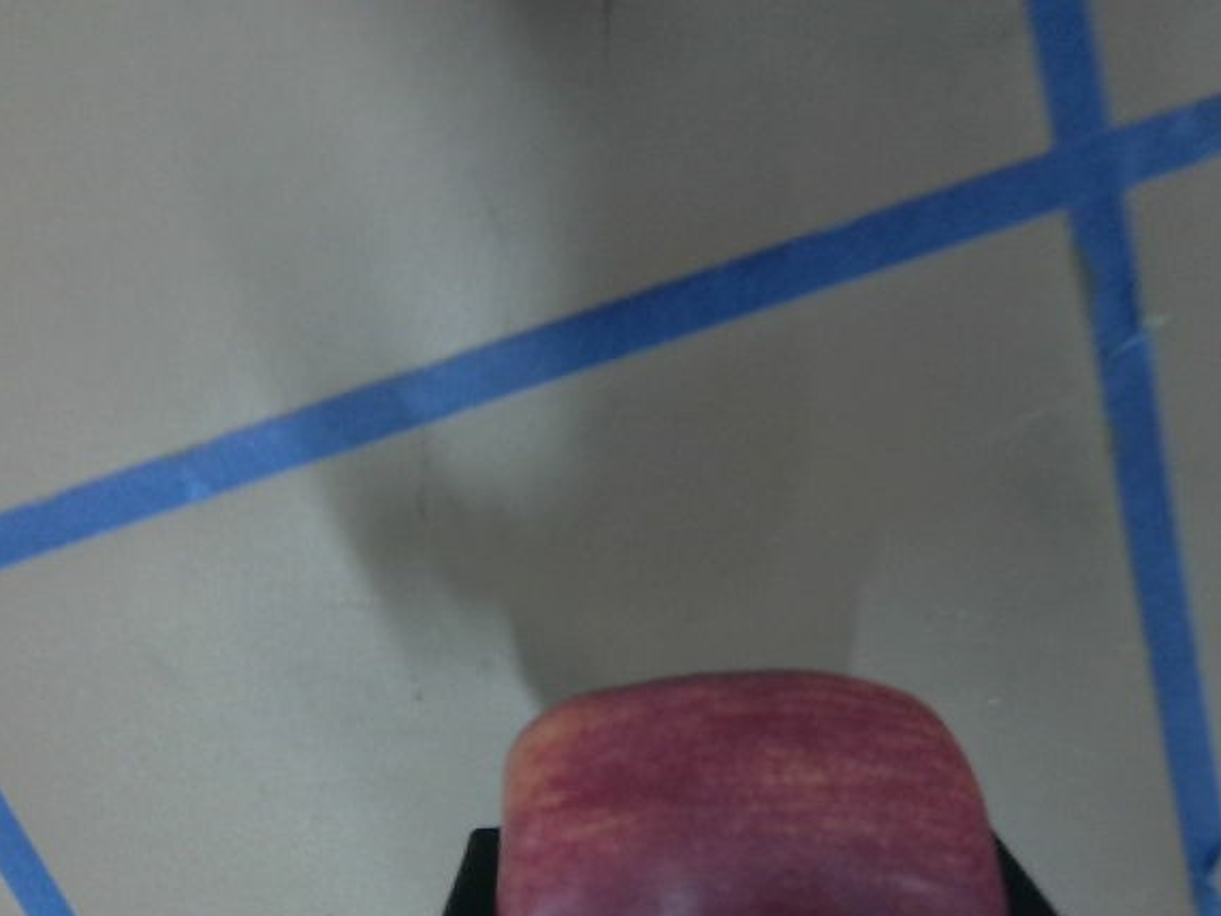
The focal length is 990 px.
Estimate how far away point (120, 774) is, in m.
0.185
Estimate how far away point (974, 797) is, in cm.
13.7
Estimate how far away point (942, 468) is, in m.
0.172
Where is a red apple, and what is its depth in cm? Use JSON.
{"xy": [739, 848], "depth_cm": 12.5}
